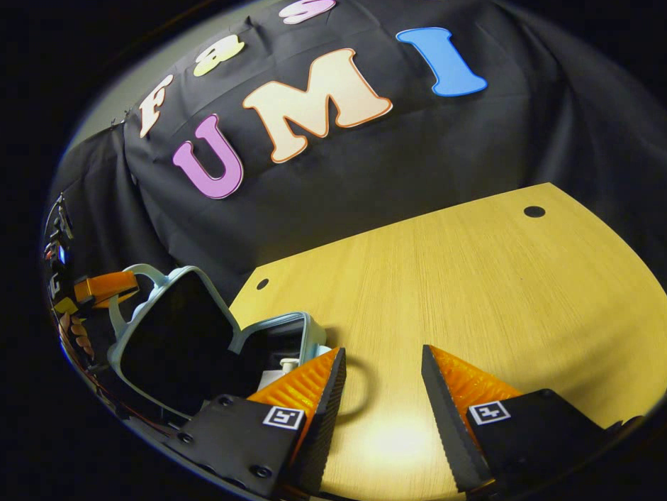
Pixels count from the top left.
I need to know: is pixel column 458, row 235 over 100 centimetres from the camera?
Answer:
no
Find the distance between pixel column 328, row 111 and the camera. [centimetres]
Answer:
55.5 centimetres
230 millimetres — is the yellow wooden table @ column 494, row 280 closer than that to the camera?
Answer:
no
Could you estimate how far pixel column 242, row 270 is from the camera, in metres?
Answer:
1.067 metres
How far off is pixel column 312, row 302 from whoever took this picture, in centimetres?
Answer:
56.1 centimetres
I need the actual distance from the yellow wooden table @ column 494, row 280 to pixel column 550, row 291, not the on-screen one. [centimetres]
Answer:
10.9 centimetres
